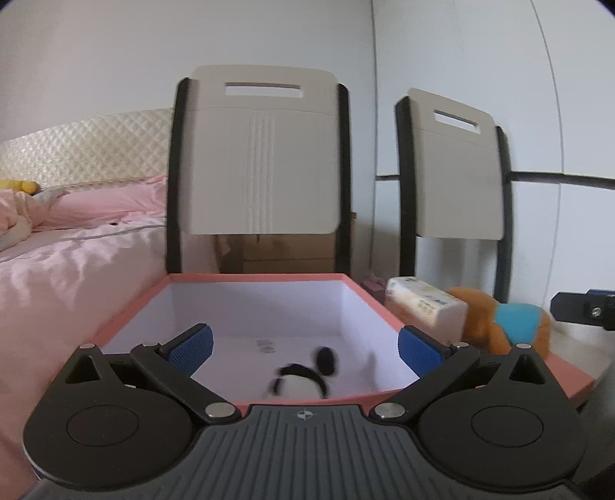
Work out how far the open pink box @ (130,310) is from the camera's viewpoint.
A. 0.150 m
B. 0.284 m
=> B
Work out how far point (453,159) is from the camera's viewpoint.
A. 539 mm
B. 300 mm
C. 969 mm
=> A
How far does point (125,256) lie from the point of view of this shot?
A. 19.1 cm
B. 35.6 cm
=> B
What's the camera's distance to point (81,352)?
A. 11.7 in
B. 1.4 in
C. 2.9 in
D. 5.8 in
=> C
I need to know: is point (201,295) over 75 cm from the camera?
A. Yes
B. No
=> B
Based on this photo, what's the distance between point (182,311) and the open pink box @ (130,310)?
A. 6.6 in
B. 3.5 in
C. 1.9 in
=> A
